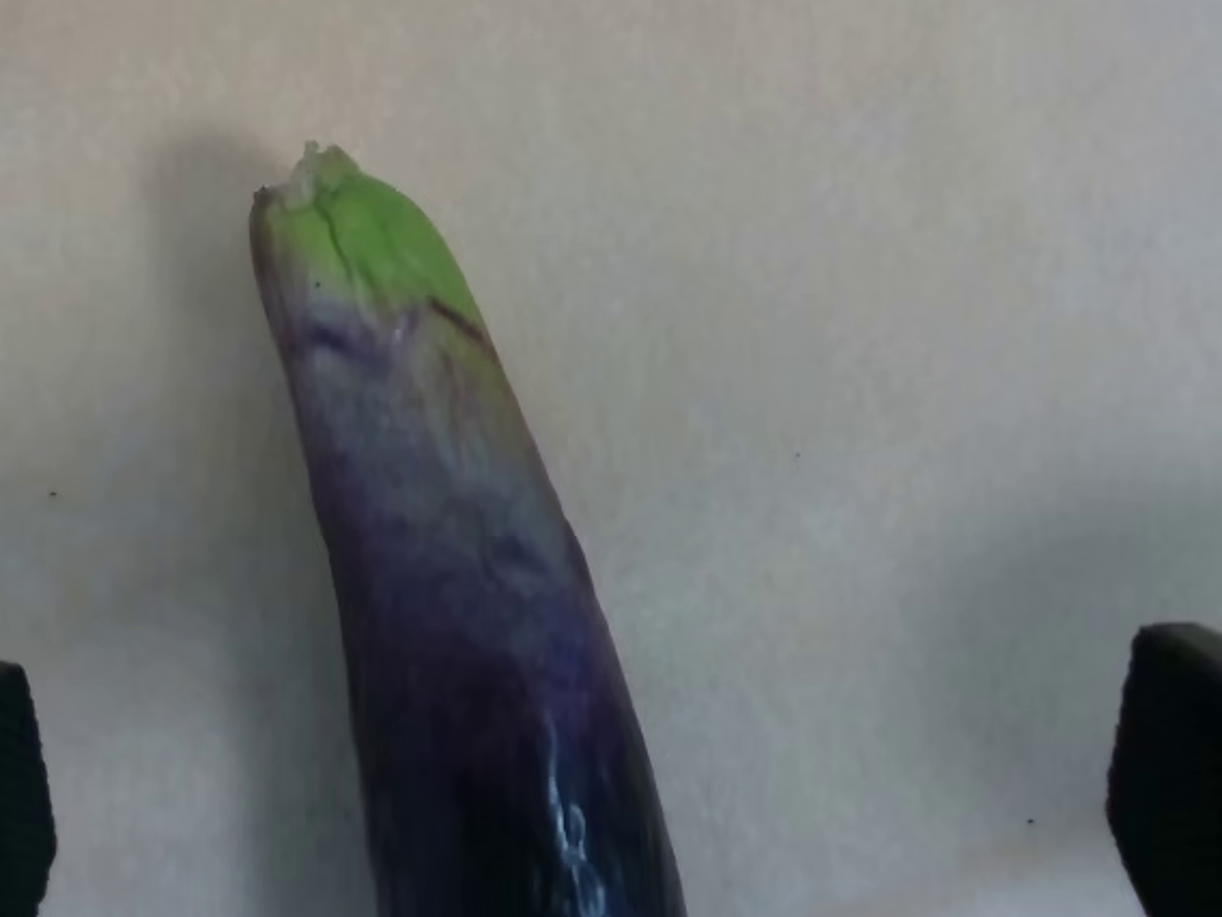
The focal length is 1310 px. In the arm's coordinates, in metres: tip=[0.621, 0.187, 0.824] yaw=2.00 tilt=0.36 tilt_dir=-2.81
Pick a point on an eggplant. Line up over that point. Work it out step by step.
Eggplant: at (517, 831)
Where the gripper would land: (555, 639)
Error right in the image ≈ -0.005 m
Error up in the image ≈ -0.023 m
Image right, in the arm's axes = (cos(yaw), sin(yaw)) = (cos(2.00), sin(2.00)) = (-0.416, 0.909)
Image up, in the arm's axes = (-sin(yaw), cos(yaw)) = (-0.909, -0.416)
Move = error right * image right + error up * image up = -0.005 * (-0.416, 0.909) + (-0.023) * (-0.909, -0.416) = (0.023, 0.005) m
Goal = tip + move = (0.621, 0.187) + (0.023, 0.005) = (0.644, 0.192) m
Distance to move = sqrt(0.023^2 + 0.005^2) = 0.024 m
Lined up to begin with (within 0.02 m)? 0.024 >= 0.02, so no
